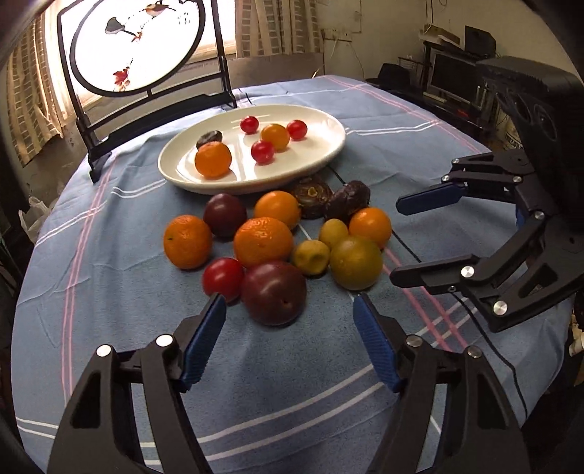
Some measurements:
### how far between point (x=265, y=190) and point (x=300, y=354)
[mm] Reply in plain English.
They're about 166 millimetres apart.

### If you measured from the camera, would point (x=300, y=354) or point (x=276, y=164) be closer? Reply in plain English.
That's point (x=300, y=354).

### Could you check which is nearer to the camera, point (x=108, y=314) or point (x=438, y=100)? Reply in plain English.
Point (x=108, y=314) is nearer.

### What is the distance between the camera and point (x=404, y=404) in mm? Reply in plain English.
Maybe 44 millimetres.

